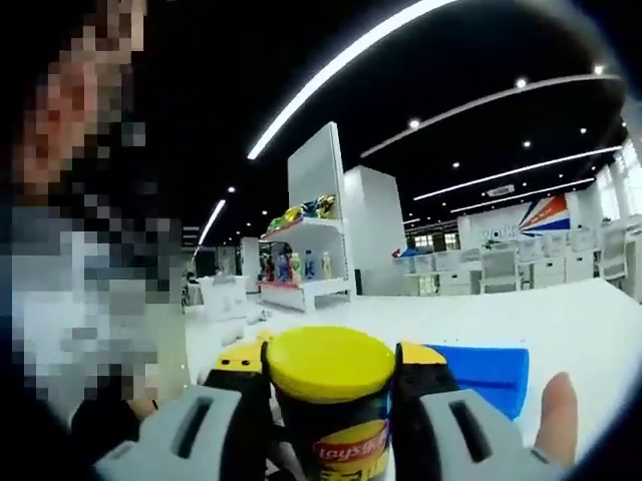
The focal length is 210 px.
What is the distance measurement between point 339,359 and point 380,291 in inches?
115.60

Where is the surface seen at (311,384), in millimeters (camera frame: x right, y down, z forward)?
(-8, 55, 68)

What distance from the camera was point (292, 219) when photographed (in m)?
1.360

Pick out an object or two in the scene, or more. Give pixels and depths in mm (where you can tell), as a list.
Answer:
- can [346, 451]
- yellow lid [331, 351]: 92 mm
- white table [562, 321]
- blue box [487, 373]: 240 mm

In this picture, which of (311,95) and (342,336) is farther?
(311,95)

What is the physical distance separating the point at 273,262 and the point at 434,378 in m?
1.539

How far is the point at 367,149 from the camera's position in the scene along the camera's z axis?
318.4cm

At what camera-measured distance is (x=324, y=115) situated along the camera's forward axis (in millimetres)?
2504

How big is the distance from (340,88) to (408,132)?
115.2cm

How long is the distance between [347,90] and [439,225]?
18.370 ft

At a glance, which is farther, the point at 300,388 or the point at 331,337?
the point at 331,337

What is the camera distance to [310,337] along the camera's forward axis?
104mm

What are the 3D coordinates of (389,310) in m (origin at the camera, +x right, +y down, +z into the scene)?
(0.287, 0.344, 0.987)

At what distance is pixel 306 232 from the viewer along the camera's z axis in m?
1.410

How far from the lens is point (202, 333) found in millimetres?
728

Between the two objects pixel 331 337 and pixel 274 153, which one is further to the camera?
pixel 274 153

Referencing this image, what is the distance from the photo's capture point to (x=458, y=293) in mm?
2086

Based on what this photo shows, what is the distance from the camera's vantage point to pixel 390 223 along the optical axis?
349.5cm
